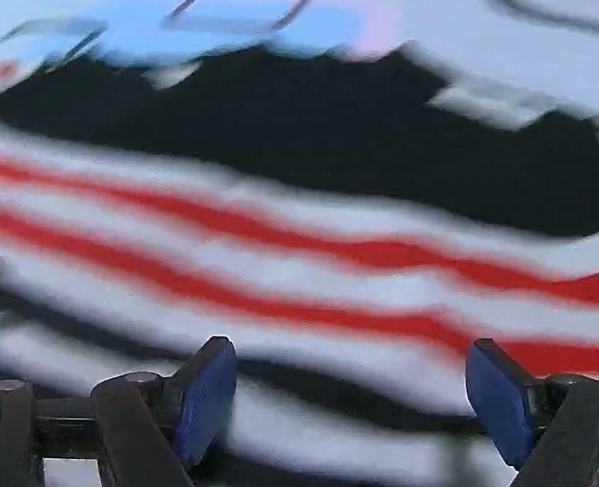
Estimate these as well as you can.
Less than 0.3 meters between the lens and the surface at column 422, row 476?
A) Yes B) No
A)
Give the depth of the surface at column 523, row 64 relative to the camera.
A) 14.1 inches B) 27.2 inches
A)
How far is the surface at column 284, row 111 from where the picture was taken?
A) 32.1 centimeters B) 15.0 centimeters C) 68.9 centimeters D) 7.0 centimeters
A)
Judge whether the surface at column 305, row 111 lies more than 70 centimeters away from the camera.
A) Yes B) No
B)
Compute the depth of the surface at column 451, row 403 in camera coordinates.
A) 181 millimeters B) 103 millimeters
A)
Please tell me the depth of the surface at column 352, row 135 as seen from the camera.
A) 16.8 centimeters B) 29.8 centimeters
B)
